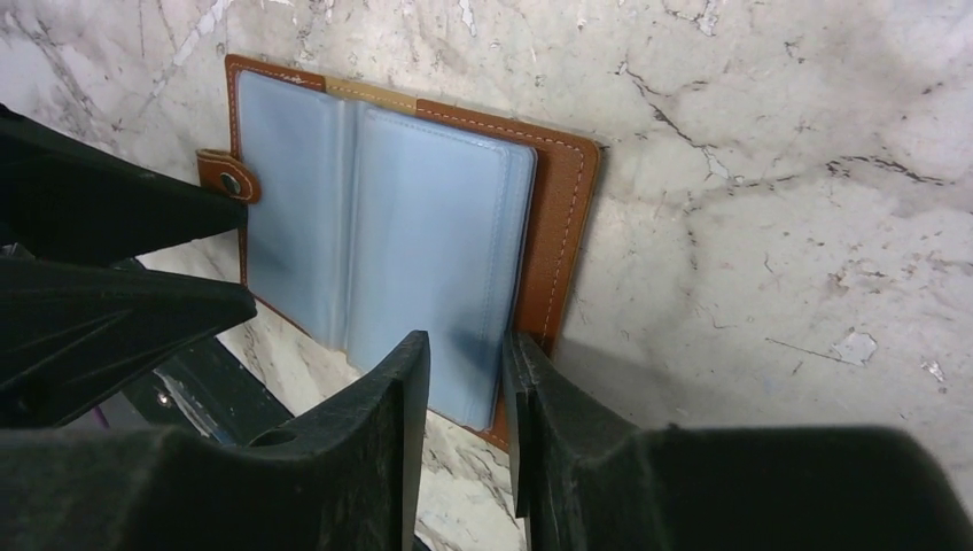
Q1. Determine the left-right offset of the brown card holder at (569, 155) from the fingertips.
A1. 2.7 cm right

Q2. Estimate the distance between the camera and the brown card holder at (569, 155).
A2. Approx. 12.8 cm

